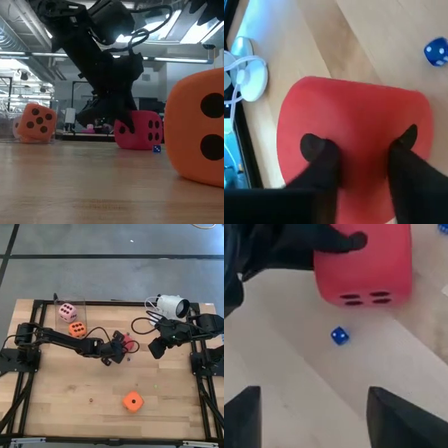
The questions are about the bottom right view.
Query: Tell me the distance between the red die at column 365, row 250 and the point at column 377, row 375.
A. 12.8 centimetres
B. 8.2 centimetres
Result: A. 12.8 centimetres
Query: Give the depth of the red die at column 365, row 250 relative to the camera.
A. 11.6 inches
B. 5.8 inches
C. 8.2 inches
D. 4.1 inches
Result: A. 11.6 inches
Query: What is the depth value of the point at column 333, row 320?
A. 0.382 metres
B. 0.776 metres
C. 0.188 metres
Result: A. 0.382 metres
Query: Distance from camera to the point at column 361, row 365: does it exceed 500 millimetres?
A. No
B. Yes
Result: A. No
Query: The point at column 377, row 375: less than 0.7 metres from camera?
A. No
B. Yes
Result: B. Yes
